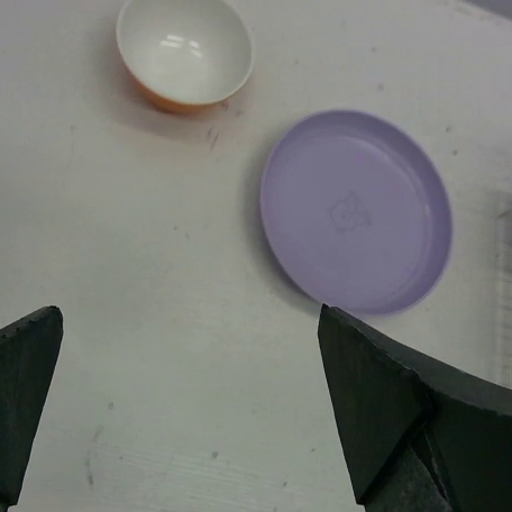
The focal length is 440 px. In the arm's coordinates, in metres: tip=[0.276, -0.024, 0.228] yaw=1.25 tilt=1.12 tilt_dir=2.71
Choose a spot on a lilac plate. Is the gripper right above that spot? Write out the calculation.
Lilac plate: at (356, 208)
Spot straight below the gripper: (133, 365)
Offset right in the picture ≈ 0.205 m
Offset up in the picture ≈ 0.149 m
Picture right, in the arm's axes = (cos(yaw), sin(yaw)) = (cos(1.25), sin(1.25)) = (0.315, 0.949)
Picture up, in the arm's axes = (-sin(yaw), cos(yaw)) = (-0.949, 0.315)
Move = offset right × picture right + offset up × picture up = 0.205 × (0.315, 0.949) + 0.149 × (-0.949, 0.315) = (-0.077, 0.241) m
New position = tip + move = (0.276, -0.024) + (-0.077, 0.241) = (0.199, 0.217) m
Distance to move = √((-0.077)² + 0.241²) = 0.253 m
Lined up (within 0.02 m)? 0.253 ≥ 0.02, so no
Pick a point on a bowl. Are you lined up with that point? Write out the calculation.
Bowl: at (184, 42)
Spot straight below the gripper: (133, 365)
Offset right in the picture ≈ 0.030 m
Offset up in the picture ≈ 0.287 m
Picture right, in the arm's axes = (cos(yaw), sin(yaw)) = (cos(1.25), sin(1.25)) = (0.315, 0.949)
Picture up, in the arm's axes = (-sin(yaw), cos(yaw)) = (-0.949, 0.315)
Move = offset right × picture right + offset up × picture up = 0.030 × (0.315, 0.949) + 0.287 × (-0.949, 0.315) = (-0.263, 0.119) m
New position = tip + move = (0.276, -0.024) + (-0.263, 0.119) = (0.013, 0.095) m
Distance to move = √((-0.263)² + 0.119²) = 0.289 m
Lined up (within 0.02 m)? 0.289 ≥ 0.02, so no
